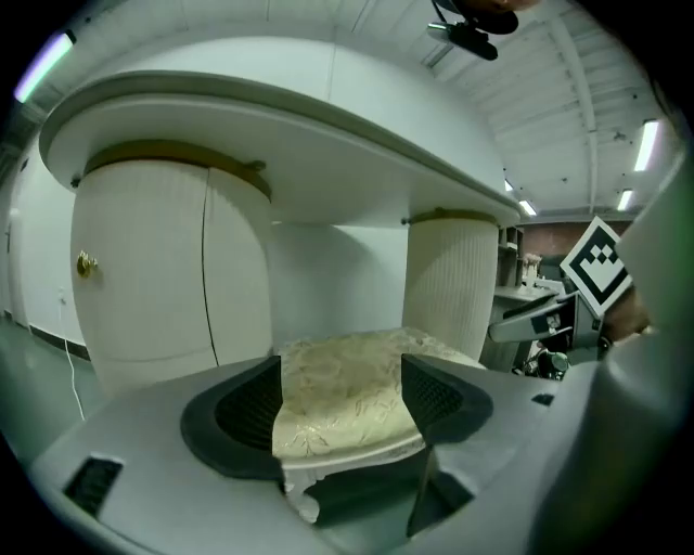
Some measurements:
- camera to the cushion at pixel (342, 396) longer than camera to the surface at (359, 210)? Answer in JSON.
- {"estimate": false}
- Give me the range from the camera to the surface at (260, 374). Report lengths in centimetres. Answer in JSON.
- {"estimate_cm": 6.7}
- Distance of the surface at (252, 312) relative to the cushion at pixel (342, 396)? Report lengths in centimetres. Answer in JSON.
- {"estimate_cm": 18.3}
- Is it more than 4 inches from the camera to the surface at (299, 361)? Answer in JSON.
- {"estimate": true}
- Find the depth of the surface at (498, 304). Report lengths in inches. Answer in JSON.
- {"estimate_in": 32.8}
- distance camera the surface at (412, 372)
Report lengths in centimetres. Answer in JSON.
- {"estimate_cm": 8.0}
